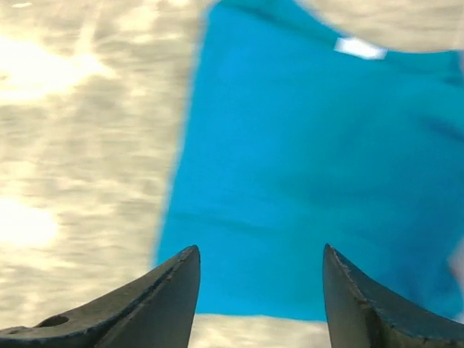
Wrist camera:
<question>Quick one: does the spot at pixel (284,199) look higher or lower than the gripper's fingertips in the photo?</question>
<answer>higher</answer>
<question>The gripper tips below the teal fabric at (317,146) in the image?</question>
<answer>yes</answer>
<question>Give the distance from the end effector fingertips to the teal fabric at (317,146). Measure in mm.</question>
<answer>136 mm</answer>
